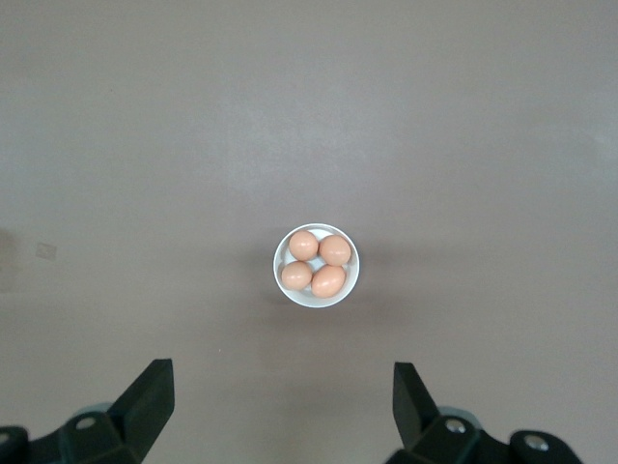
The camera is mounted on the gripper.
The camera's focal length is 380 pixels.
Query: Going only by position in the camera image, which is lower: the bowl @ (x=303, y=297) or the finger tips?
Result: the finger tips
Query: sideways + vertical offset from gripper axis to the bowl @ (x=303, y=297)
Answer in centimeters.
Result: right: 0.3 cm / down: 7.4 cm
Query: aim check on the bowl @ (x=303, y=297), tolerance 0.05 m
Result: no
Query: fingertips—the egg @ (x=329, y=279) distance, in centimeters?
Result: 35.8 cm
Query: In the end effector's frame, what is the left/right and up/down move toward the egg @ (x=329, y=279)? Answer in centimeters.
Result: right: 4.0 cm / down: 4.6 cm
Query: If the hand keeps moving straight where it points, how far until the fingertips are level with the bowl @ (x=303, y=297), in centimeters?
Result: 36.4 cm
